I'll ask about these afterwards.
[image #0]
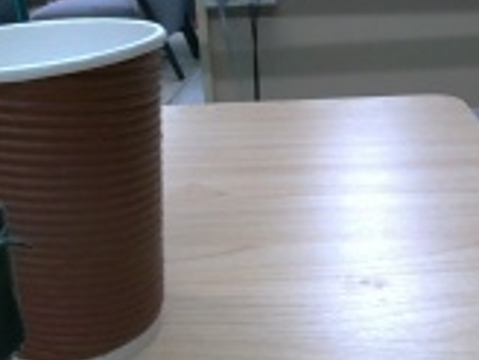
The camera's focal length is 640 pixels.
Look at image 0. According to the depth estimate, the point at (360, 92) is 159 cm from the camera.
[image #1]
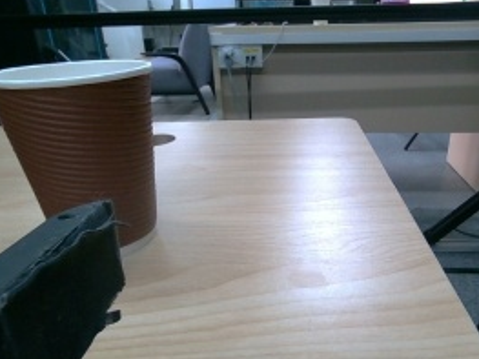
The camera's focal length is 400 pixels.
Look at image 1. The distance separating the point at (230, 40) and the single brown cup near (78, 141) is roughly 140 cm.
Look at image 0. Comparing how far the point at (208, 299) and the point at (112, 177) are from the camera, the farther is the point at (208, 299).
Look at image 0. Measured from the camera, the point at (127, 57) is 19 cm away.
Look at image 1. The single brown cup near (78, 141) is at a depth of 21 cm.
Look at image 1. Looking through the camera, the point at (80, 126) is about 21 cm away.
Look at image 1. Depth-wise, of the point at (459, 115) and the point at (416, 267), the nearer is the point at (416, 267).
